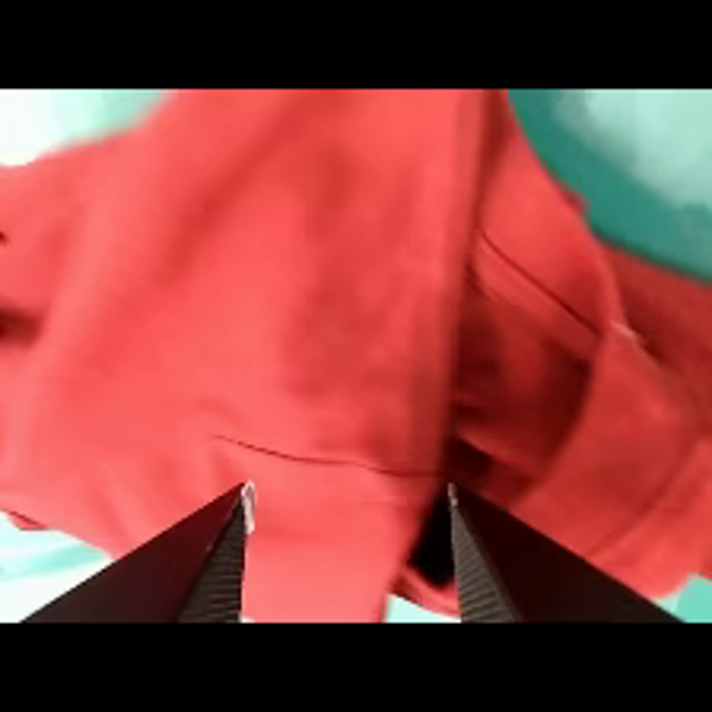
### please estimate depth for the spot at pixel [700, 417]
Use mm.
198mm

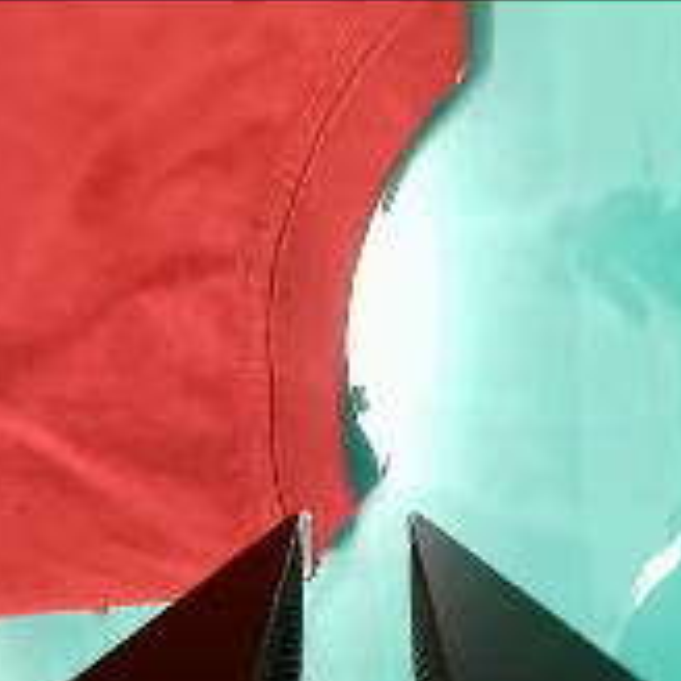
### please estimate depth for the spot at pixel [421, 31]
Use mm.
270mm

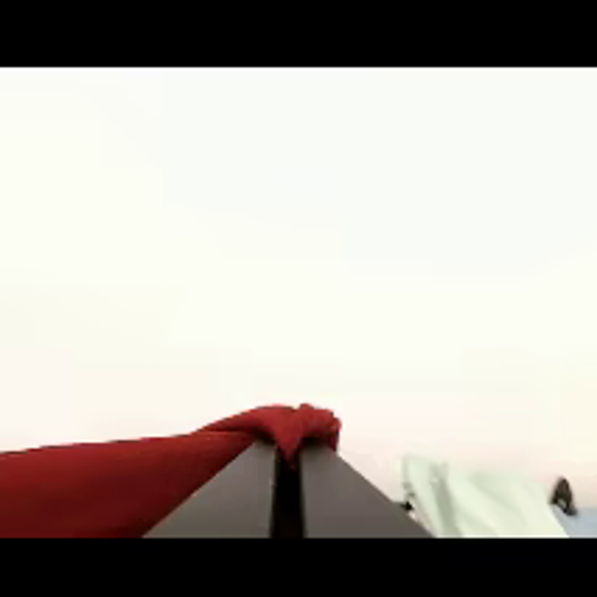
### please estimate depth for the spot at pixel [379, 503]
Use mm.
114mm

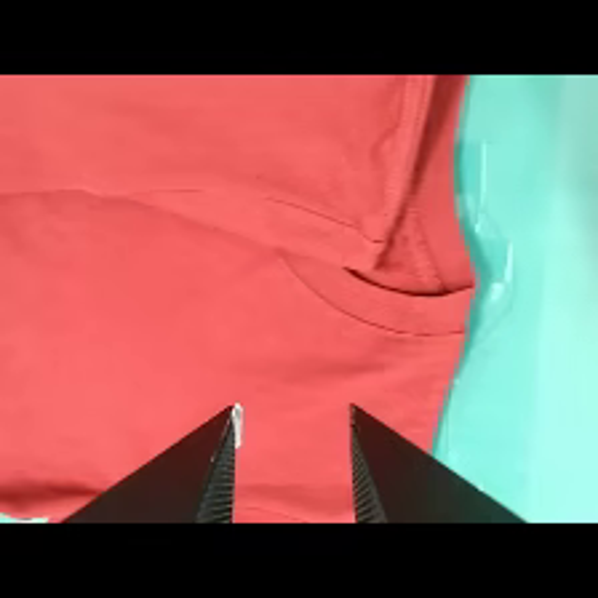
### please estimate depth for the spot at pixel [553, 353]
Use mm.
359mm

